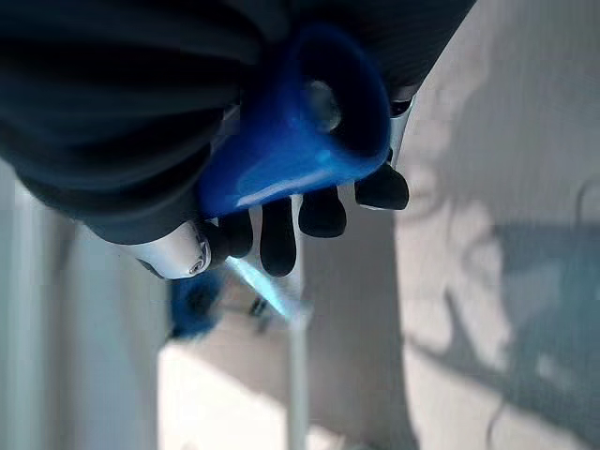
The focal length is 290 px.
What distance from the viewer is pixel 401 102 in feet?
0.336

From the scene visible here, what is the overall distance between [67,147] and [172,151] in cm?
1.8

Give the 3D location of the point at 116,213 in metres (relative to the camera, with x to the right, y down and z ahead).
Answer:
(-0.038, -0.006, 0.067)

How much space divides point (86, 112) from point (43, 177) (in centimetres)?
1.7

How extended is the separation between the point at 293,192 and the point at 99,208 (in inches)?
1.83

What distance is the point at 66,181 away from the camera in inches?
2.20

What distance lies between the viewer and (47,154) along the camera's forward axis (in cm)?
5.1

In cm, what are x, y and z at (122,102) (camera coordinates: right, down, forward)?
(-2.7, -2.3, 4.9)

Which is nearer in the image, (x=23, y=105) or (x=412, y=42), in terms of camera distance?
(x=23, y=105)

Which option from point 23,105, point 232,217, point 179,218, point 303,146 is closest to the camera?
point 23,105

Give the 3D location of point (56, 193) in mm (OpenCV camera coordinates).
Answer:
(-47, -9, 60)

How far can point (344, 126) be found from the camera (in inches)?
3.01

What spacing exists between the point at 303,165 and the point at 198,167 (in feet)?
0.087

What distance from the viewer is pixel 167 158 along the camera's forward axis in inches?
2.41

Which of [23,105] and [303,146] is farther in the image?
[303,146]

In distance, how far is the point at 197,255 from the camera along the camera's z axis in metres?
0.110

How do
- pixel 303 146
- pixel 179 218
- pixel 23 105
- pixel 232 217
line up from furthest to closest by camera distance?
pixel 232 217 → pixel 179 218 → pixel 303 146 → pixel 23 105

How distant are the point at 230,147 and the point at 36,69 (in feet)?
0.155

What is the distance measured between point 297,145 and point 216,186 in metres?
0.039

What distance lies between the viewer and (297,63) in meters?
0.064

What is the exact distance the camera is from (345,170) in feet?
0.227

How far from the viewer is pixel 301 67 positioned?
0.213ft
